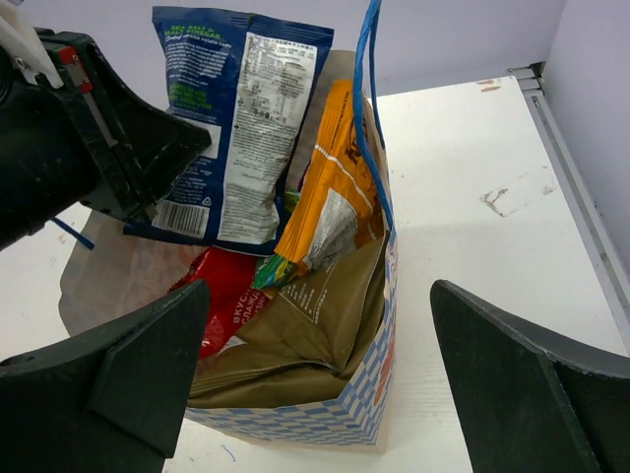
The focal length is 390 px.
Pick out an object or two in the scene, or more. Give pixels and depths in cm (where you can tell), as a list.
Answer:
- olive-brown packet (315, 315): 27.8 cm
- red packet (221, 296): 34.7 cm
- blue cord handle (360, 116)
- orange packet (330, 187): 29.6 cm

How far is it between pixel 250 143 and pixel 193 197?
0.062m

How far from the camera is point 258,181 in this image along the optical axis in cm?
30.7

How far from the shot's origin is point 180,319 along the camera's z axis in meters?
0.120

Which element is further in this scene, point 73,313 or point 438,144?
point 438,144

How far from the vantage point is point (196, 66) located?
282 millimetres

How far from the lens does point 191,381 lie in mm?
130

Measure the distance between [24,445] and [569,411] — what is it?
9.1 cm

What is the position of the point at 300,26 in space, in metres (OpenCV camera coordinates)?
(-0.017, -0.166, 0.295)

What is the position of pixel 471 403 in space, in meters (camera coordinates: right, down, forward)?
(0.043, 0.047, 0.111)

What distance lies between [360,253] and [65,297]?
0.200 m

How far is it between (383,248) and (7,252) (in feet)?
2.424

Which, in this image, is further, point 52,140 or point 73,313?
point 73,313

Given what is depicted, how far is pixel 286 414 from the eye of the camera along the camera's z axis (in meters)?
0.201

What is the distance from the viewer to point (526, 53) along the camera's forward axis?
660 millimetres

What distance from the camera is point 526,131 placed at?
1.930 ft

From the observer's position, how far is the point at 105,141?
0.195 meters

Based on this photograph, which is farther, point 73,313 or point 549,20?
point 549,20
